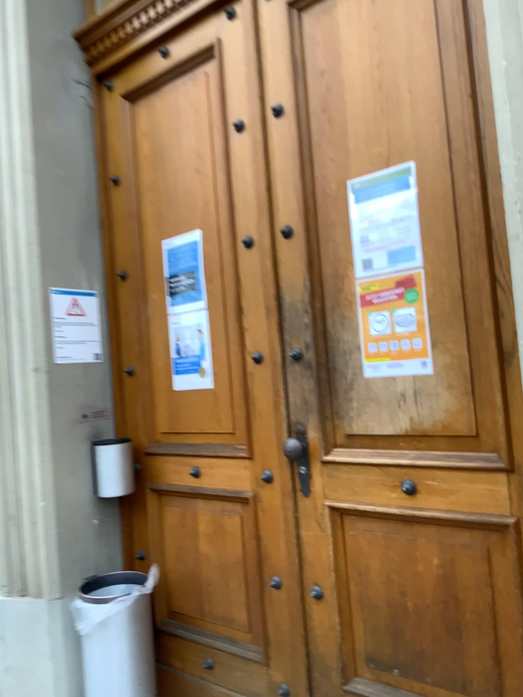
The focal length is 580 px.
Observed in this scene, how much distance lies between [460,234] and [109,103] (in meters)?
1.69

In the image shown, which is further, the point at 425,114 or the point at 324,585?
the point at 324,585

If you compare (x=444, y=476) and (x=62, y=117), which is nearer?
(x=444, y=476)

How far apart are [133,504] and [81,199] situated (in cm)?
130

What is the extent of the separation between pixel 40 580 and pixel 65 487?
1.18 ft

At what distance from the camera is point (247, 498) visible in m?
2.02

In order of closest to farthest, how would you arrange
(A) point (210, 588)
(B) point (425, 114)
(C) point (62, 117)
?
(B) point (425, 114), (A) point (210, 588), (C) point (62, 117)

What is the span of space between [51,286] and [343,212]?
3.91 ft

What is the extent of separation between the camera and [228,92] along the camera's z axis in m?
2.06

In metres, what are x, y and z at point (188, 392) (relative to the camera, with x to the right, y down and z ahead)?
(-0.28, 0.20, 2.20)

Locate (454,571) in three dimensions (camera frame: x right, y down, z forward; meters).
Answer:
(0.53, 0.63, 1.57)

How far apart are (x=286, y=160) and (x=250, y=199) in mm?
186

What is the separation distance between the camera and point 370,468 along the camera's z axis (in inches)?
67.6

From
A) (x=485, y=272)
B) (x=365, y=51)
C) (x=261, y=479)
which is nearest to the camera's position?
(x=485, y=272)

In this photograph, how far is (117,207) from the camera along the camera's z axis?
96.5 inches

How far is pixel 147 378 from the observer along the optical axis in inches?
93.1

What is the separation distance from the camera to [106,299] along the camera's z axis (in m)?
2.46

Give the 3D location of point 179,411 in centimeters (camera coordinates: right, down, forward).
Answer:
(-31, 27, 225)

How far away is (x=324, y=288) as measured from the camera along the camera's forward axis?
1.81 m

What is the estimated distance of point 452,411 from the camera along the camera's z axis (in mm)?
1579

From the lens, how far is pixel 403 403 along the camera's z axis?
1.67m

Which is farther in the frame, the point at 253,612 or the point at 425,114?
the point at 253,612

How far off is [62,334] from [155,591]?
3.57 ft
